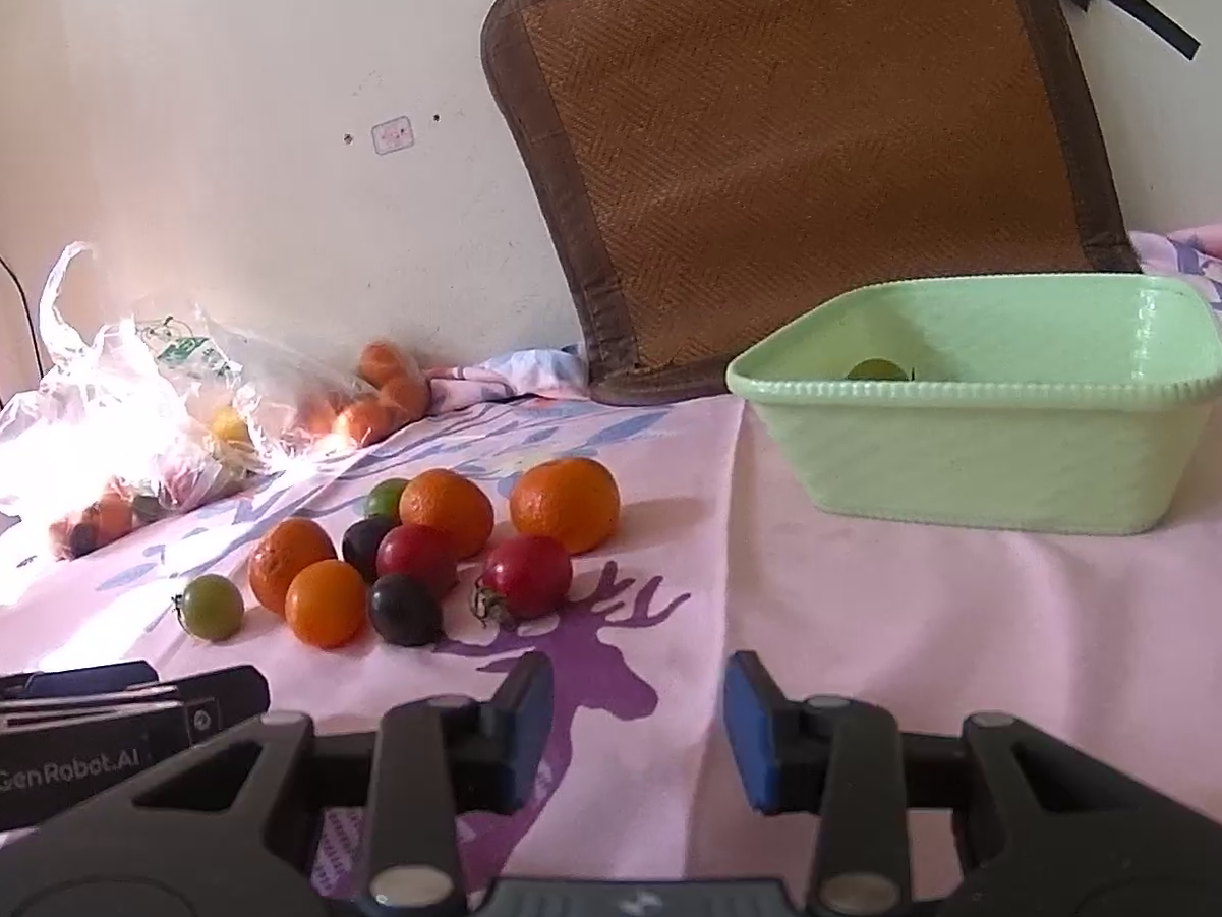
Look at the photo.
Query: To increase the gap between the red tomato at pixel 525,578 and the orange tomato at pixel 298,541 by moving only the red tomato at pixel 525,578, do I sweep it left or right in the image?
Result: right
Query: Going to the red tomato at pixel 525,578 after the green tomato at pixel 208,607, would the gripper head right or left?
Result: right
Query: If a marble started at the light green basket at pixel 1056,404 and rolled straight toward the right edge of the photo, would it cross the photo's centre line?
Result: no
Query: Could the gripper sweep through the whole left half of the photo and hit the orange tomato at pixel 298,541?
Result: yes
